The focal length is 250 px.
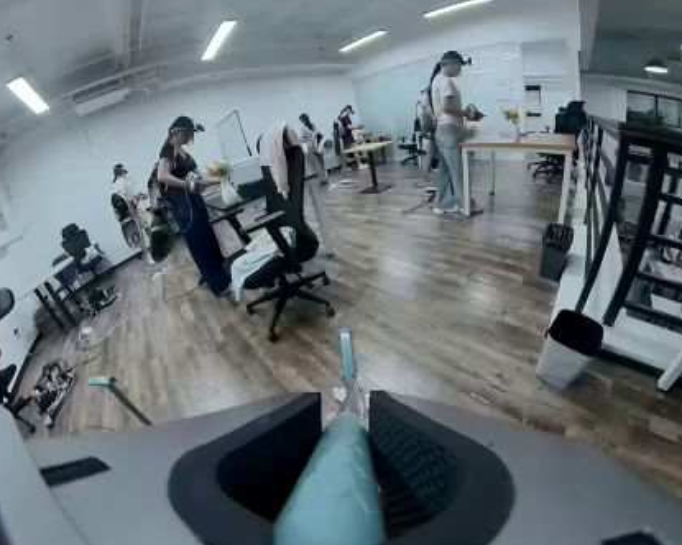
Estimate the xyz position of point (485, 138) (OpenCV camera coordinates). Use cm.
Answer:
(140.3, -130.5, 203.9)

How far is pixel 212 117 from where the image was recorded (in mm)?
4203

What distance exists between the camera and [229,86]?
4.182 meters

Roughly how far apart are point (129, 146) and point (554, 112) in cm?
839.4

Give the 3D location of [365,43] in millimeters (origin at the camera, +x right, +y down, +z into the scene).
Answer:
(597, -5766, 4909)

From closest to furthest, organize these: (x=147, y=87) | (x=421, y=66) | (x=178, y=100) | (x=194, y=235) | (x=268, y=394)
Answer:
(x=268, y=394)
(x=194, y=235)
(x=147, y=87)
(x=178, y=100)
(x=421, y=66)

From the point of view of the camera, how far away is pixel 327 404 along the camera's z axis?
1.082 metres

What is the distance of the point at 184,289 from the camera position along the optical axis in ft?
8.007

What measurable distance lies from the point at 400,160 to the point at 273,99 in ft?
11.177

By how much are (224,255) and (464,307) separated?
1922 millimetres

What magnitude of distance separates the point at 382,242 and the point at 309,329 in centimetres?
119.7

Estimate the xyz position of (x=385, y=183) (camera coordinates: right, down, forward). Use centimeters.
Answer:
(80.7, -164.0, 435.3)

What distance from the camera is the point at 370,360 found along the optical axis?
1.243 meters

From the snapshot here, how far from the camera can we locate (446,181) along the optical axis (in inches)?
95.94

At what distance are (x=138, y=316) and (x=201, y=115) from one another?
13.361 ft

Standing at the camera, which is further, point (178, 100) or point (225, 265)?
point (178, 100)

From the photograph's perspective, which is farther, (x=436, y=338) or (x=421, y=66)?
(x=421, y=66)

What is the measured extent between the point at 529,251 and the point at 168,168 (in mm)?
2856

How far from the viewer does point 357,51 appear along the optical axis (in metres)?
5.203

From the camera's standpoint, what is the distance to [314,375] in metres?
1.244

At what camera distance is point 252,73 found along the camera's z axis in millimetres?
4197

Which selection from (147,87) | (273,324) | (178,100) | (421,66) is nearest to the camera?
(273,324)

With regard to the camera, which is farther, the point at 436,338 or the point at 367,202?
the point at 367,202
